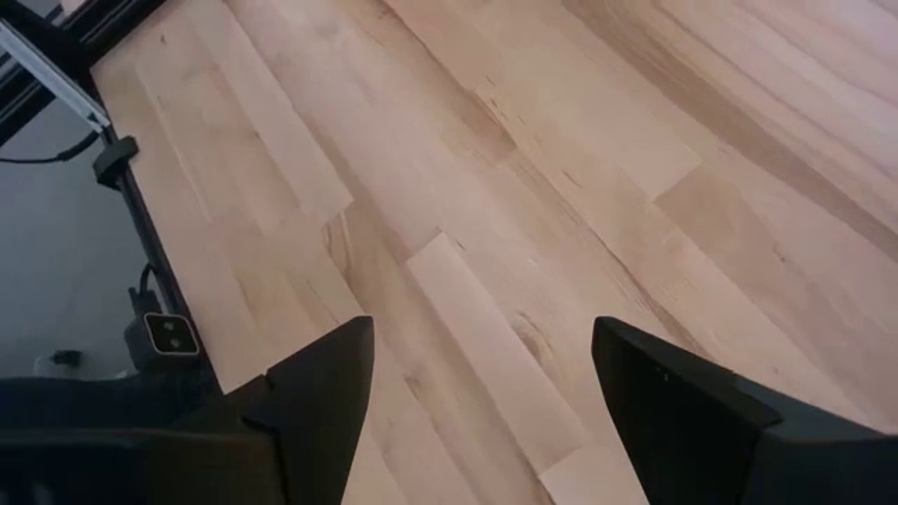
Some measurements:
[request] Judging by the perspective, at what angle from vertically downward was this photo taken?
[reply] around 22 degrees
